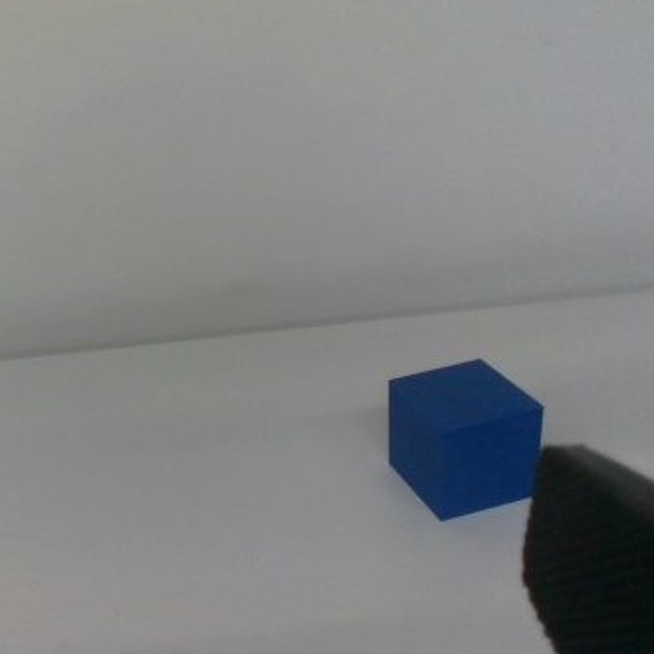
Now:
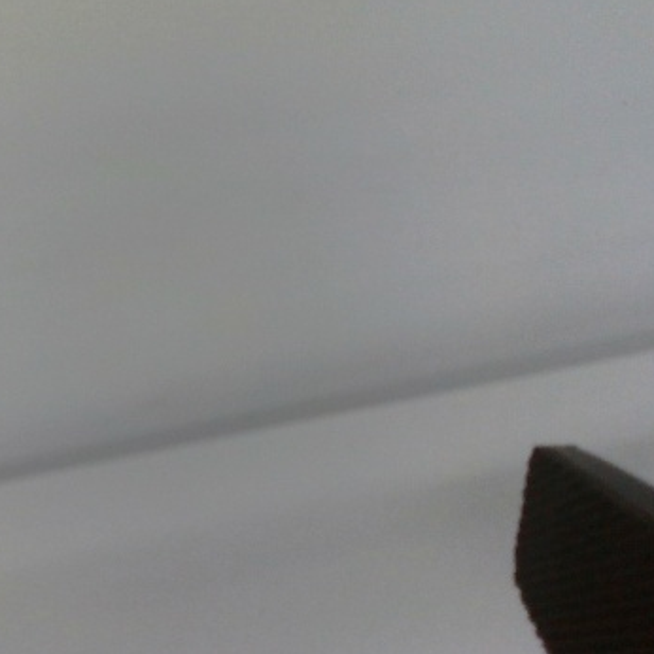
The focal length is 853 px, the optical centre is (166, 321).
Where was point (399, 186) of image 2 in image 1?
[555, 34]
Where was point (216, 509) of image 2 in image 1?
[304, 386]
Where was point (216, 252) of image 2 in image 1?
[327, 99]
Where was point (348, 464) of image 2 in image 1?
[471, 353]
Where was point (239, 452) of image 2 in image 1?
[335, 339]
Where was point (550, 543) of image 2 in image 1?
on the gripper
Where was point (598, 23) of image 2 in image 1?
out of view
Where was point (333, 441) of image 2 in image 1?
[452, 334]
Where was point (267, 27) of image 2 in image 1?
out of view
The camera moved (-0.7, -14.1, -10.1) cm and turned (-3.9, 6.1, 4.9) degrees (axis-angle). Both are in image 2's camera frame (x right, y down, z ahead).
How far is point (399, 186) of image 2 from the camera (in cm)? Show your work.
Same point in image 1: (555, 34)
Lens distortion: small
With the camera's turn undone = (555, 34) rotated by (3.9, -6.1, -4.9) degrees = (431, -47)
Shift in y = -47 - 186 = -233 px
Pixels from centre = -47 - 321 = -368 px
Depth = (focal length * move down - pixels from centre * move ahead) / shift = (853 * (-14.1) - (-368) * (-10.1)) / (-233) = (-12027.3 - 3716.8) / (-233) = -15744.1 / (-233) = 67.6 cm
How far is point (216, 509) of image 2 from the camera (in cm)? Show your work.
Same point in image 1: (304, 386)
Lens distortion: small
With the camera's turn undone = (304, 386) rotated by (3.9, -6.1, -4.9) degrees = (214, 319)
Shift in y = 319 - 509 = -190 px
Pixels from centre = 319 - 321 = -2 px
Depth = (focal length * move down - pixels from centre * move ahead) / shift = (853 * (-14.1) - (-2) * (-10.1)) / (-190) = (-12027.3 - 20.2) / (-190) = -12047.5 / (-190) = 63.4 cm
